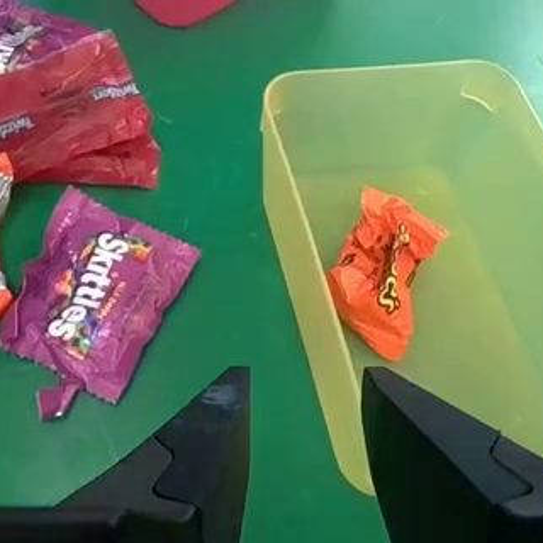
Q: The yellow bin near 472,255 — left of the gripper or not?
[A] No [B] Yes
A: A
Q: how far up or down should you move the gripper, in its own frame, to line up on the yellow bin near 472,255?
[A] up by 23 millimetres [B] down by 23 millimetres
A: B
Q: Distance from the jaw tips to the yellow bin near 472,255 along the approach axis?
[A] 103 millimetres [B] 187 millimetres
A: B
